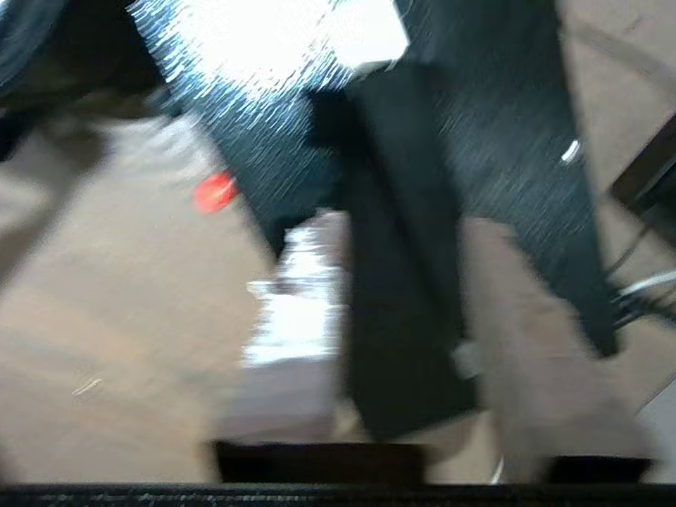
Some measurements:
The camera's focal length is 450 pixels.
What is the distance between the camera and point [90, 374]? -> 403 millimeters
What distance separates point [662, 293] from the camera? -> 406 millimeters
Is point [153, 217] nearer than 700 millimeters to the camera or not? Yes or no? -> yes
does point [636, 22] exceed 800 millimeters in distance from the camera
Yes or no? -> no
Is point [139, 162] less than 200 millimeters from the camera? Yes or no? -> no
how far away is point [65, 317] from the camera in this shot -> 385 millimeters
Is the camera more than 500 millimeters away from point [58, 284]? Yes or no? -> no
